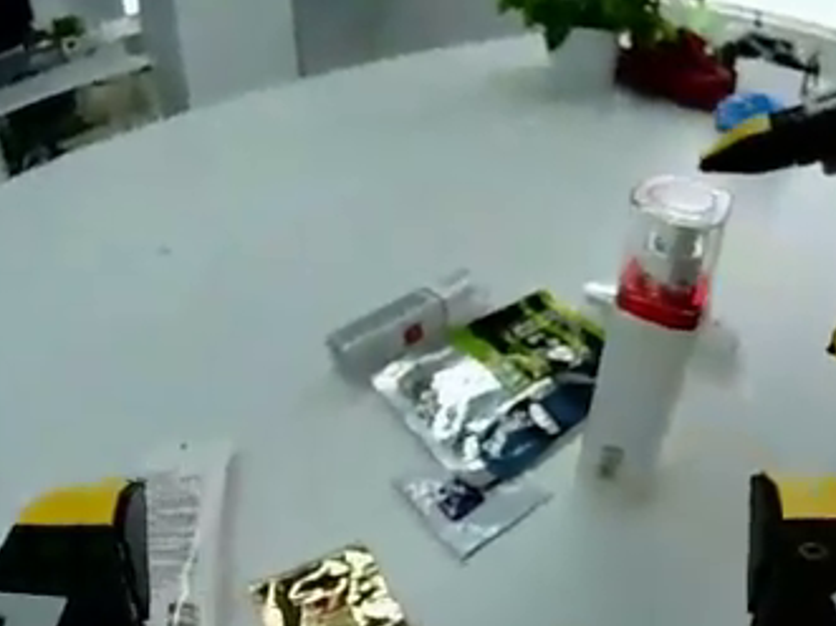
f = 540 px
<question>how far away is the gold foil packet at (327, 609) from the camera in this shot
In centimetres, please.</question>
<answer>20.3 centimetres</answer>
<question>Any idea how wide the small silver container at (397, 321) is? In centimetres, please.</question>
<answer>4.1 centimetres</answer>
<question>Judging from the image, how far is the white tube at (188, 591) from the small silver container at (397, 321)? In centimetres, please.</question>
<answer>21.3 centimetres</answer>
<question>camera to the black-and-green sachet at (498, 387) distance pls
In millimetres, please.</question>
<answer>322 millimetres</answer>
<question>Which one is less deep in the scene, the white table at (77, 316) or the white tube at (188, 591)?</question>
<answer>The white tube</answer>
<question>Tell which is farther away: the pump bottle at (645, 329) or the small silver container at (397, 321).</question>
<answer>The small silver container</answer>
